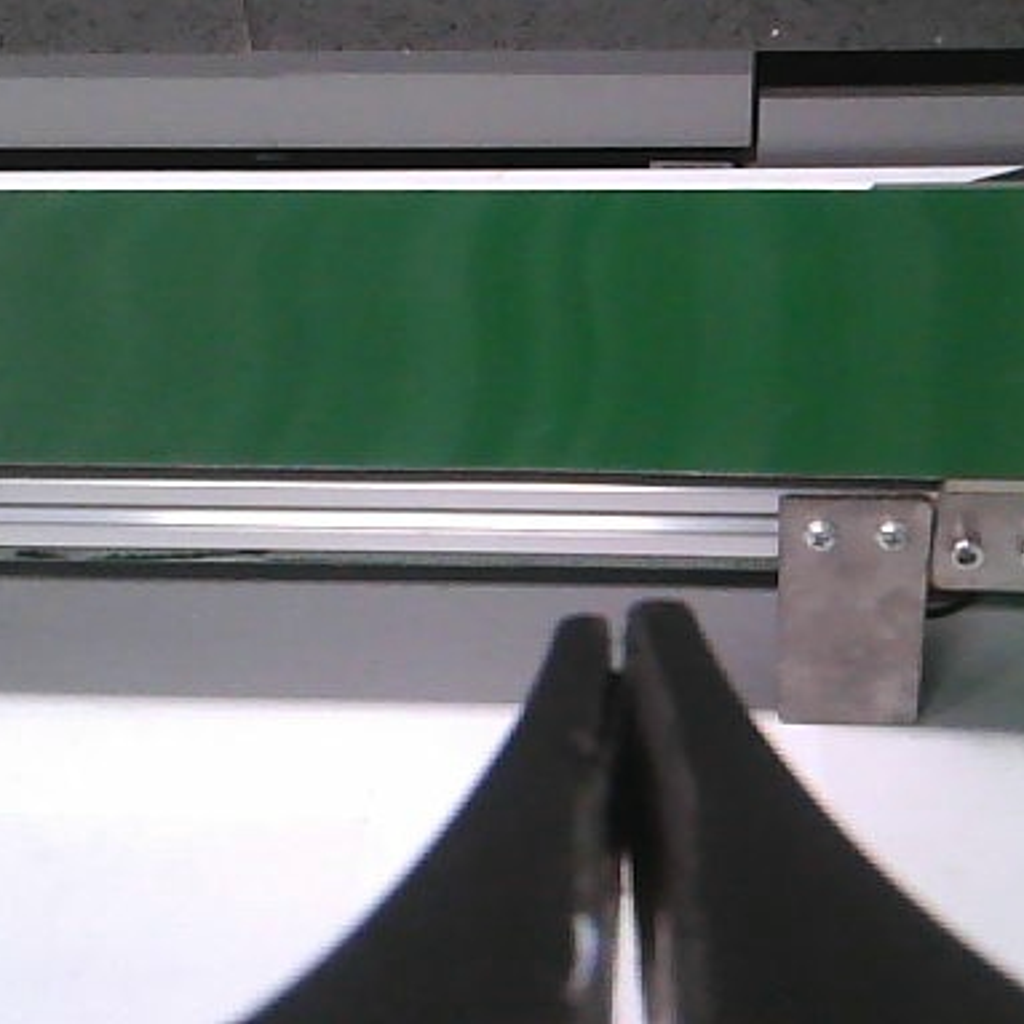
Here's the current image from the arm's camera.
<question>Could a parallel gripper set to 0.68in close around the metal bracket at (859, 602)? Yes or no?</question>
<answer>no</answer>
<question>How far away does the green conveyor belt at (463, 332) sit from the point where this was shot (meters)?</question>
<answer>0.349</answer>
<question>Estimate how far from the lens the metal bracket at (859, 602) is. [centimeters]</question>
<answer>30.2</answer>
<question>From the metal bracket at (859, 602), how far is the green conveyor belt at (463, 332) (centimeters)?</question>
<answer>12.4</answer>
